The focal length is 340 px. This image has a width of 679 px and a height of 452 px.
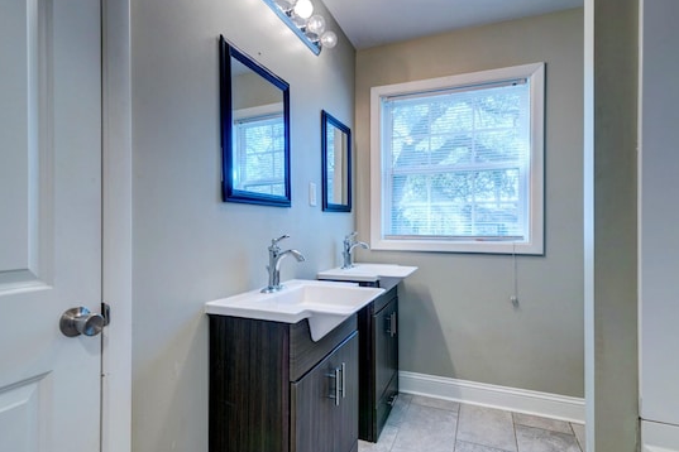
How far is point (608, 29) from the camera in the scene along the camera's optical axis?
2.90ft

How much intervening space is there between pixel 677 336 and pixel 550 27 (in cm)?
210

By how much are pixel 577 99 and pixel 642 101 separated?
1518 millimetres

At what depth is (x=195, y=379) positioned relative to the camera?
45.5 inches

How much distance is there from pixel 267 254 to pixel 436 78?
1774 mm

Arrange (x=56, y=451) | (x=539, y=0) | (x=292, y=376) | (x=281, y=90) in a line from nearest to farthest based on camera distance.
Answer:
1. (x=56, y=451)
2. (x=292, y=376)
3. (x=281, y=90)
4. (x=539, y=0)

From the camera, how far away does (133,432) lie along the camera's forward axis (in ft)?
3.12

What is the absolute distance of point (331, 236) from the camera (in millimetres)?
2211

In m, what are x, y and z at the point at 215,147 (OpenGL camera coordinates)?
(-0.46, 0.29, -1.25)

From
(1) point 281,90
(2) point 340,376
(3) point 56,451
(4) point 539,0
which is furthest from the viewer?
(4) point 539,0

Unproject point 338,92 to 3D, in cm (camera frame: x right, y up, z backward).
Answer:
(-1, 91, -231)

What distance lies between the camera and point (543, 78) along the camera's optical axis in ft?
7.09

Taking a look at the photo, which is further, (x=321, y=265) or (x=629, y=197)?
(x=321, y=265)

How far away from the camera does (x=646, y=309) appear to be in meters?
0.83

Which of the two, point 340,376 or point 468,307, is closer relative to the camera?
point 340,376

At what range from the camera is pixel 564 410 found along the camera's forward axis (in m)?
2.13

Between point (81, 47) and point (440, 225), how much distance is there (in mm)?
2178

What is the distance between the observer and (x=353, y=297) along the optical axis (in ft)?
5.02

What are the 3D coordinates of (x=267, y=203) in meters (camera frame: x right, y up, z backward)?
(-0.32, 0.10, -1.51)

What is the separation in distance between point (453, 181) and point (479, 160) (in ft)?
0.72

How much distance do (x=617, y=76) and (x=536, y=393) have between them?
204cm

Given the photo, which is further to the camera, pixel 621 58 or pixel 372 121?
pixel 372 121

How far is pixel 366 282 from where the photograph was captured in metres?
1.90
